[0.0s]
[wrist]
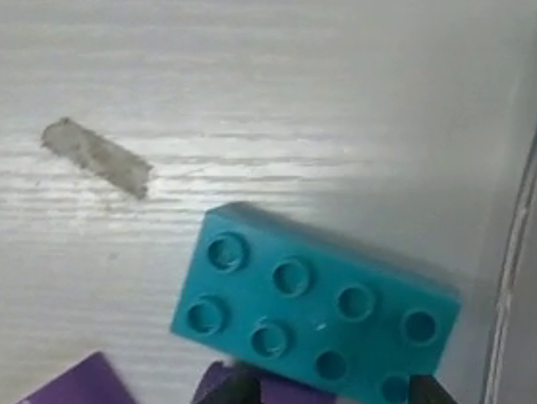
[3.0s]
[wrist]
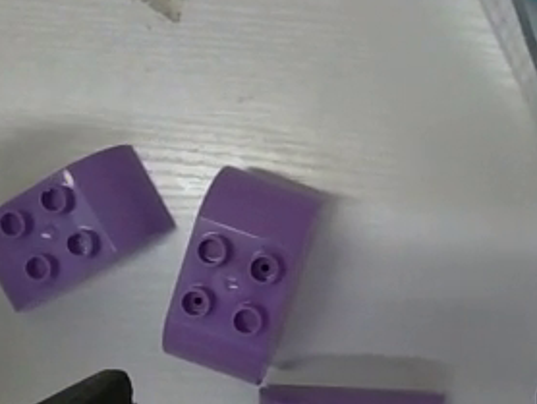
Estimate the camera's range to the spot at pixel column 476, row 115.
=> 24.6 cm.
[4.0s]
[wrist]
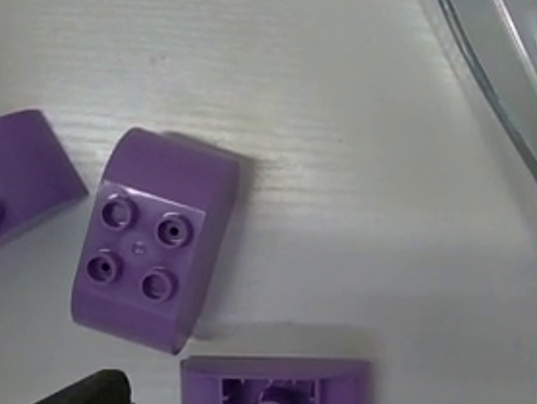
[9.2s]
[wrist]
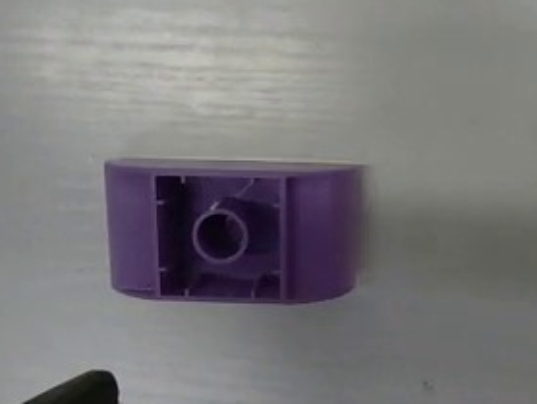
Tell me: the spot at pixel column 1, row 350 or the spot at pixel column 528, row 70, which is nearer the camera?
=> The spot at pixel column 528, row 70.
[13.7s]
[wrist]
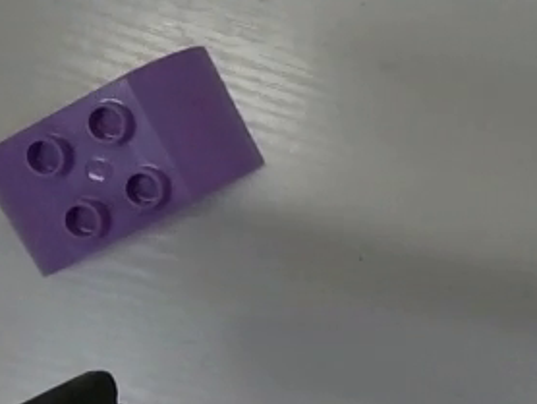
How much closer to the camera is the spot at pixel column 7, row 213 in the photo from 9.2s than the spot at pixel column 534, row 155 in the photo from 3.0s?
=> 3.3 cm.
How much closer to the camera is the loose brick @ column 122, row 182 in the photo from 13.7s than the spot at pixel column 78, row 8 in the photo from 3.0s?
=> 9.3 cm.
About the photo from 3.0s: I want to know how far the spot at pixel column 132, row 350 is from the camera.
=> 26.8 cm.
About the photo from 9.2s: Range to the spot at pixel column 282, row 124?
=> 19.6 cm.
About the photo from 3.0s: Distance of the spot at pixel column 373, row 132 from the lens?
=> 25.2 cm.
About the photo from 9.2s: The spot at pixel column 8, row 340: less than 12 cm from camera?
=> No.
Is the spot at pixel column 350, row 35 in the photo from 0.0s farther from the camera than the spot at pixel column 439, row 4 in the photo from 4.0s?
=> No.
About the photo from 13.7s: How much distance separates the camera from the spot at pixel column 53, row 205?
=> 18.1 cm.
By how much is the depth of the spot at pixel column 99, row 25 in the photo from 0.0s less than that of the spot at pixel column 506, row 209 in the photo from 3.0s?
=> 4.4 cm.
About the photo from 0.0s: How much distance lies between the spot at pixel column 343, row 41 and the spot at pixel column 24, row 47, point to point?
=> 8.1 cm.
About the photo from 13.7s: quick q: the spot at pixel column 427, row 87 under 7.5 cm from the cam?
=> No.
